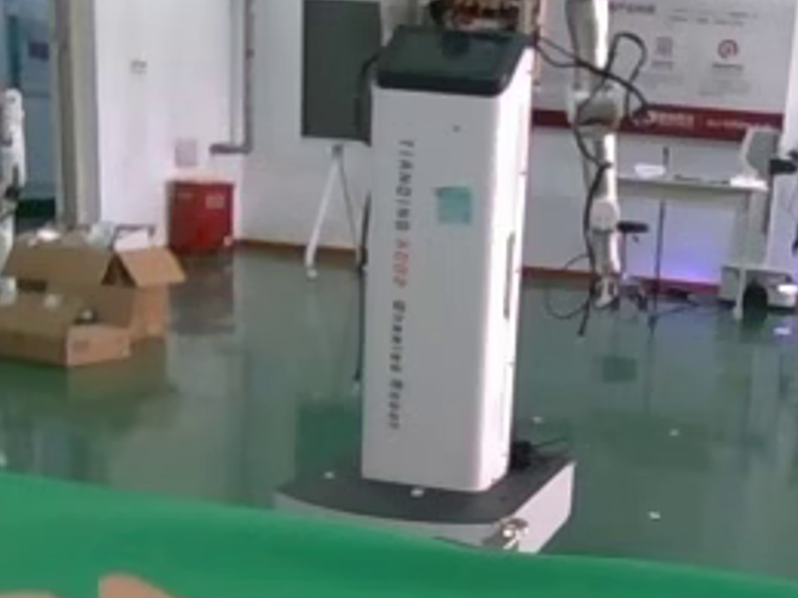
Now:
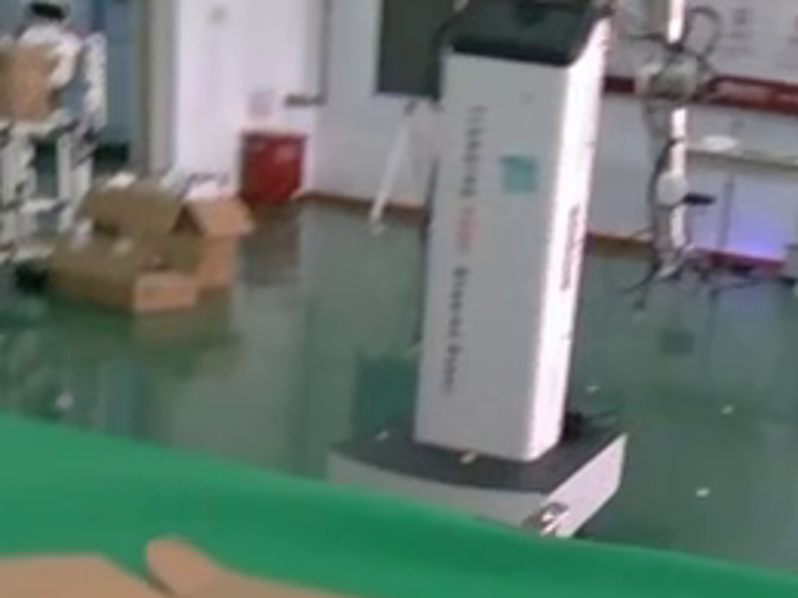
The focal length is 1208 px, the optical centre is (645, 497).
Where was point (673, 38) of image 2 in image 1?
[600, 64]
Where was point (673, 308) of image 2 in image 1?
[613, 335]
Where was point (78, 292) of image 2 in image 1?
[7, 349]
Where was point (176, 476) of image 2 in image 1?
[123, 514]
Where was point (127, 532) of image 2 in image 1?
[75, 569]
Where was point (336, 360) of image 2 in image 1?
[276, 404]
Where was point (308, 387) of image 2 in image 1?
[249, 433]
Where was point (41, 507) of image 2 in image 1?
out of view
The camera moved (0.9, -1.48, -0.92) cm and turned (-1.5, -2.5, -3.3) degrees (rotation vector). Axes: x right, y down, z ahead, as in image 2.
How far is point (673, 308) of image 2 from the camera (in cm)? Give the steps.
In image 1: (613, 335)
Lens distortion: small
With the camera's turn undone = (613, 335) rotated by (1.5, 2.5, 3.3) degrees = (676, 303)
Shift in y = 303 − 308 = -5 px, too small to triangulate
Depth ≈ 560.8 cm
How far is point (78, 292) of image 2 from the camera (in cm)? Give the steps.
In image 1: (7, 349)
Lens distortion: small
With the camera's turn undone = (7, 349) rotated by (1.5, 2.5, 3.3) degrees = (81, 286)
Shift in y = 286 − 292 = -6 px, too small to triangulate
Depth ≈ 475.2 cm
